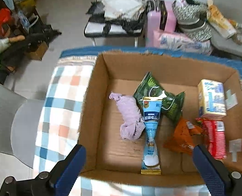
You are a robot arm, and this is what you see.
Prompt: How much is the distance from the open brown cardboard box at pixel (91, 110) to the point at (43, 84)? A rough figure will do.
Response: About 131 centimetres, straight-line.

Prompt: At what distance from the camera does the open brown cardboard box at pixel (91, 110) appear? A rough figure will do.
Response: I'd say 28 centimetres.

Prompt: Give the depth of the point at (61, 180) relative to the camera. A rough figure will do.
Response: Maybe 7 centimetres.

Prompt: Which is more close to camera, the point at (45, 8) or the point at (224, 41)?
Response: Should be the point at (224, 41).

